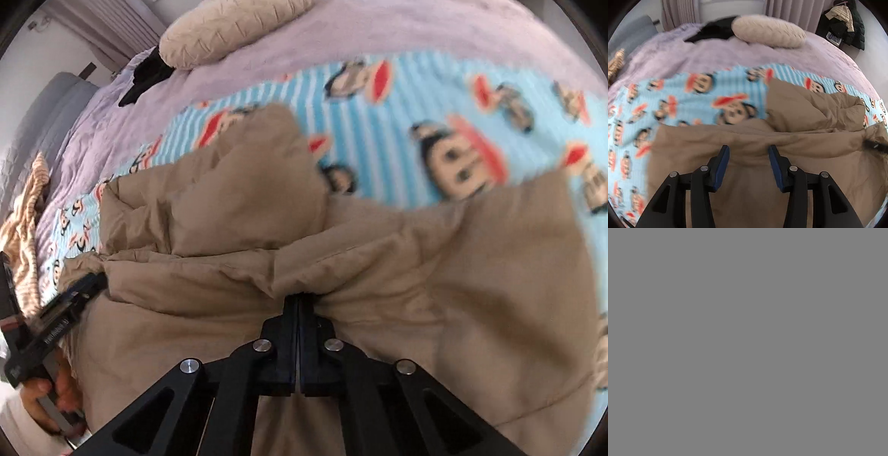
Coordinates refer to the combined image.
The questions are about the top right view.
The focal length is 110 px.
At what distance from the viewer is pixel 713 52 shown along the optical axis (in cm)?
33.5

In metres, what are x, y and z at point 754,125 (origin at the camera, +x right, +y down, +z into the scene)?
(0.008, 0.009, 0.159)

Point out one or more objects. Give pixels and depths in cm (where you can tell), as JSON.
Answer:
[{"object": "blue monkey-print blanket", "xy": [678, 98], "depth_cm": 20.7}, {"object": "coat", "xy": [748, 184]}, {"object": "black garment", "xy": [714, 31], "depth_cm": 42.6}, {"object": "cream pillow", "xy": [769, 30], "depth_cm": 30.4}, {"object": "lilac bedcover", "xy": [713, 54], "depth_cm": 32.4}]

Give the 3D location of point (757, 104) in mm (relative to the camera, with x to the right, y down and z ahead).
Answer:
(18, -31, 211)

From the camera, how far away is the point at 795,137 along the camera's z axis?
12.9 cm

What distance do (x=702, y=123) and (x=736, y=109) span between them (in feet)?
0.230

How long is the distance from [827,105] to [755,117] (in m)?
0.146

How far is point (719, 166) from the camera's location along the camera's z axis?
7.9cm

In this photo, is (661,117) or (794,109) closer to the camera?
(794,109)

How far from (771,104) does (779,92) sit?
0.99 inches

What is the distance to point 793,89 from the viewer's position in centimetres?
17.1

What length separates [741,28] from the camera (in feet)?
1.112

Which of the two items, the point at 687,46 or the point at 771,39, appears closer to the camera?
the point at 771,39

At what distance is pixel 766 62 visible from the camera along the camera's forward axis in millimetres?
293

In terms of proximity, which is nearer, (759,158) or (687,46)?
(759,158)

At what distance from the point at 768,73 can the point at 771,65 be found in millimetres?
52

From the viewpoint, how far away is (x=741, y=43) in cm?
37.8

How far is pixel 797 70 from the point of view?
0.275 m
